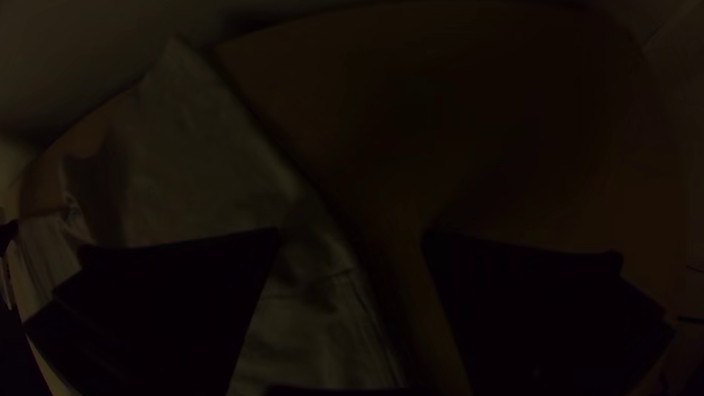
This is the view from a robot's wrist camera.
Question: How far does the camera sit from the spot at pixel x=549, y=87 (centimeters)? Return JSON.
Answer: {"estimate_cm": 11.5}

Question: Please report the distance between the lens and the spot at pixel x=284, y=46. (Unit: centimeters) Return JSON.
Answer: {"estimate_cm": 13.0}

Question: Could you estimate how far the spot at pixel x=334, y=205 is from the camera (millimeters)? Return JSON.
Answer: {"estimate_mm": 120}

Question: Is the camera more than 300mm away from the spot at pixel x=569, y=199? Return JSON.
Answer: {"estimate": false}

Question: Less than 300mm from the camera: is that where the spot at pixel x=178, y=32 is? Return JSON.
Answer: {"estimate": true}

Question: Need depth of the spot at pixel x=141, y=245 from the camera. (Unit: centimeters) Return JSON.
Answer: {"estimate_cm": 12.7}

